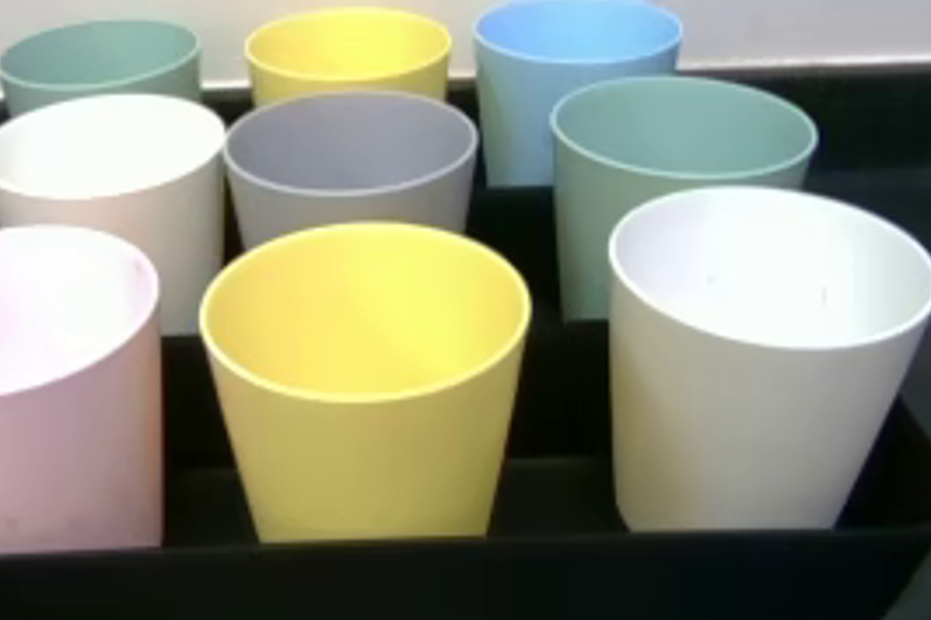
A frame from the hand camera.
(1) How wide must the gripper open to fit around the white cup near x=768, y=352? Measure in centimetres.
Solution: roughly 6.4 cm
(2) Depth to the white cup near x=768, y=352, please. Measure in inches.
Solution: roughly 9.4 in
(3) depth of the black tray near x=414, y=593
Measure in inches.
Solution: roughly 10.5 in
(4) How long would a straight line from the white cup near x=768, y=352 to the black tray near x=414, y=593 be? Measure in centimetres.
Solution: roughly 9.6 cm
